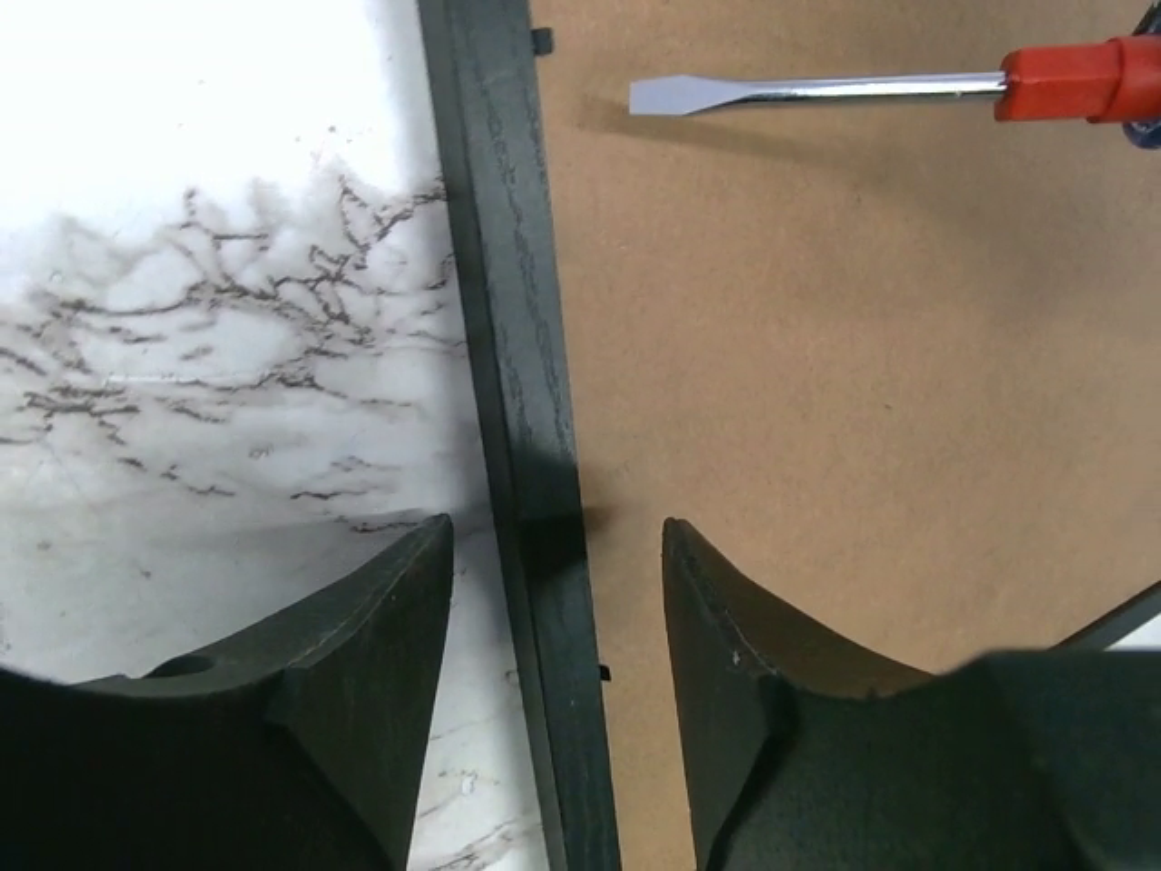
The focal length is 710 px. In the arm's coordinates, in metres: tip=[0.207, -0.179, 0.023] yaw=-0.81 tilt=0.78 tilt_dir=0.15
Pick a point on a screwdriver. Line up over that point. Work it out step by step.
Screwdriver: pixel (1102, 82)
Going straight down, the gripper lands at: (554, 534)
Gap right in the picture ≈ 0.066 m
Gap up in the picture ≈ 0.082 m
Picture right, in the arm's axes = (cos(yaw), sin(yaw)) = (cos(-0.81), sin(-0.81)) = (0.689, -0.724)
Picture up, in the arm's axes = (-sin(yaw), cos(yaw)) = (0.724, 0.689)
Move = gap right × picture right + gap up × picture up = 0.066 × (0.689, -0.724) + 0.082 × (0.724, 0.689) = (0.105, 0.009) m
Goal = tip + move = (0.207, -0.179) + (0.105, 0.009) = (0.312, -0.170) m
Length of the move = √(0.105² + 0.009²) = 0.105 m
Lined up before moving (within 0.02 m)? 0.105 ≥ 0.02, so no
